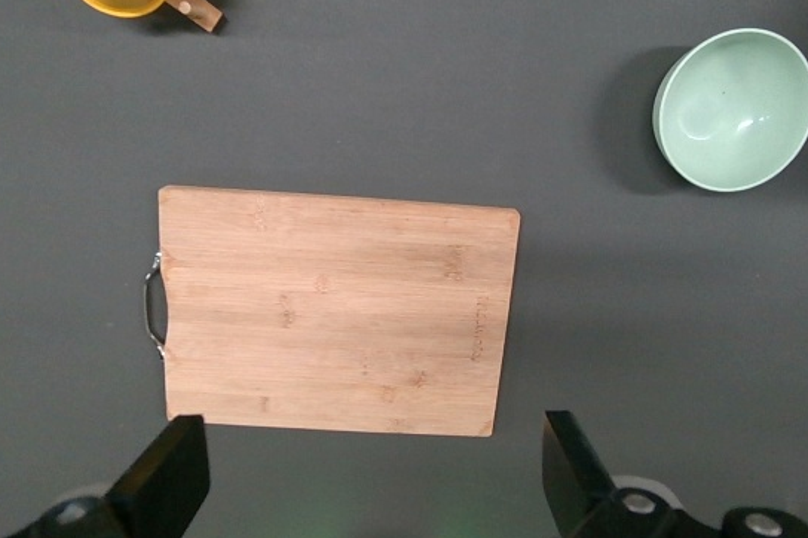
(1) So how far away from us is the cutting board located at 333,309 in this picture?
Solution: 0.554 m
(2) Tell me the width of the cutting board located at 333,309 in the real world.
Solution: 0.326 m
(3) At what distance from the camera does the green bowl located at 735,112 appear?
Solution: 0.524 m
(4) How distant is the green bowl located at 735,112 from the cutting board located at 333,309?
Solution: 0.417 m
